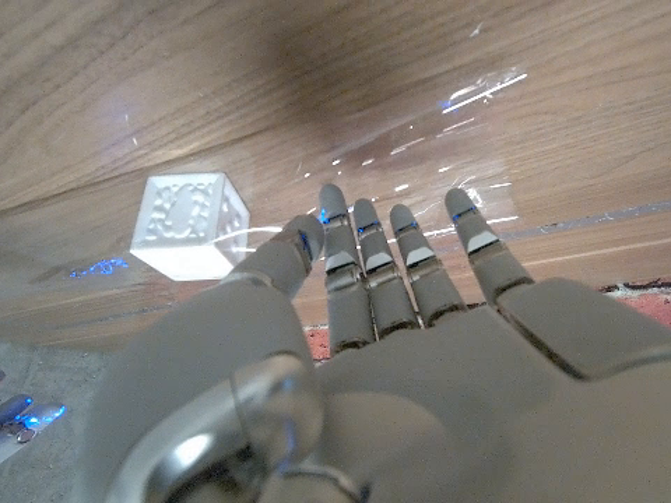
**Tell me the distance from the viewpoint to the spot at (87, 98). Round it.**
About 0.17 meters.

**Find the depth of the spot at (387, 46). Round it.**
About 0.14 meters.

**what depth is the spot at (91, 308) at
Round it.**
About 0.51 meters.

